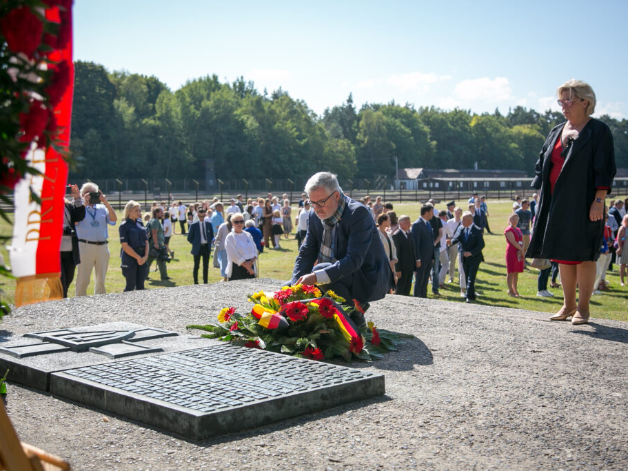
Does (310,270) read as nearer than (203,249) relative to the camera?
Yes

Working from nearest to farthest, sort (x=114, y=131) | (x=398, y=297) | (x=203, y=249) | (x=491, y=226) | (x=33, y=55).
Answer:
(x=33, y=55) → (x=398, y=297) → (x=203, y=249) → (x=491, y=226) → (x=114, y=131)

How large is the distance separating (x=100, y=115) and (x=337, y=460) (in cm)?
8078

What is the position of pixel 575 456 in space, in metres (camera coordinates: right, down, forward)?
(1.43, 1.21, 3.83)

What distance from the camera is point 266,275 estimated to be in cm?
1862

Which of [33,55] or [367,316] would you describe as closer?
[33,55]

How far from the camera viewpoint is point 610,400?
4.92 m

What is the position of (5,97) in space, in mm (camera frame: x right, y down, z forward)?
(-889, -397, 2001)

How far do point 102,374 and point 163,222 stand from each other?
60.1 ft

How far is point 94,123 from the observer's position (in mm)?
78803

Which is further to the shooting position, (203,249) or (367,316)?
(203,249)

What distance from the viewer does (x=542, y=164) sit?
283 inches

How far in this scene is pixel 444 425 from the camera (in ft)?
14.1

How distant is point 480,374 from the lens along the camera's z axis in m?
5.51

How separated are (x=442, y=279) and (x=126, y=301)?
386 inches

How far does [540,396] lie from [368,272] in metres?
2.20

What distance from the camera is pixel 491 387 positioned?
5144mm

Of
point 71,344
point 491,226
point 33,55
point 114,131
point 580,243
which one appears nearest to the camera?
point 33,55

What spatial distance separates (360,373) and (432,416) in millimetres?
699

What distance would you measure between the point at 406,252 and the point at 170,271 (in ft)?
29.1

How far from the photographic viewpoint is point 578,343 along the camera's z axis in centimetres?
651

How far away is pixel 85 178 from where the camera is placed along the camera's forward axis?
6632cm

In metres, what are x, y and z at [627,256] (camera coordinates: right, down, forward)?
(8.00, 0.55, 17.81)
